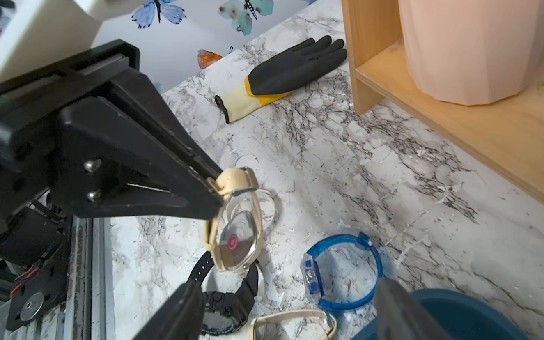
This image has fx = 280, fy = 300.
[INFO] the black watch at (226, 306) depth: 26.1 cm
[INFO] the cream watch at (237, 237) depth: 15.4 cm
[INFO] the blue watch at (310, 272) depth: 26.0 cm
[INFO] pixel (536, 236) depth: 24.7 cm
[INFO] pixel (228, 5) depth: 63.3 cm
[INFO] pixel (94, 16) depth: 9.0 cm
